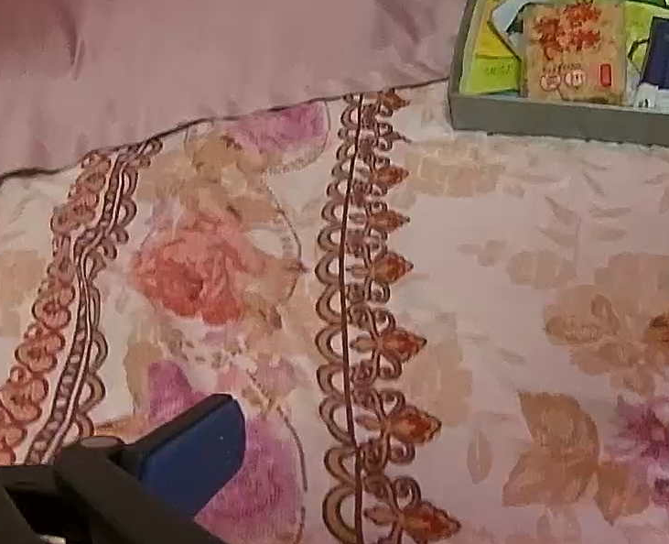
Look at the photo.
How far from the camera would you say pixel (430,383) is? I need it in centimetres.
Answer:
around 28.9cm
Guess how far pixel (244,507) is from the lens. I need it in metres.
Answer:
around 0.245m
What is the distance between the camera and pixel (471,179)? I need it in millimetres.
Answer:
around 411mm
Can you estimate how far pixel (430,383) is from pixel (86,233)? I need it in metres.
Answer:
around 0.230m
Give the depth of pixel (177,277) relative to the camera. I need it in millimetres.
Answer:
around 357mm
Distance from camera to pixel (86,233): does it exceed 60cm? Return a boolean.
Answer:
false
